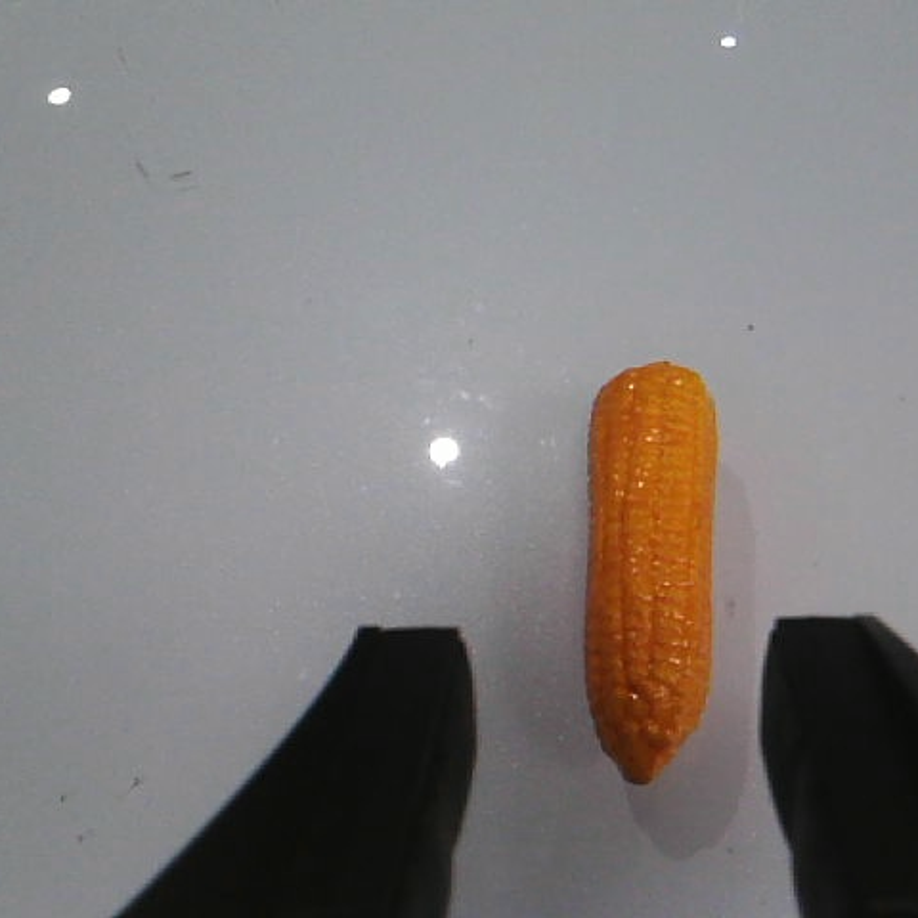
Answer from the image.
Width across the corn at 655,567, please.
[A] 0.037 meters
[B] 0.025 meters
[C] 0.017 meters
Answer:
[A]
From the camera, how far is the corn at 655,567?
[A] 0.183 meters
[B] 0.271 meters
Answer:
[B]
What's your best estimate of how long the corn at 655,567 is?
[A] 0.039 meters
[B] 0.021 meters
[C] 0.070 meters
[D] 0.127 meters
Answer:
[D]
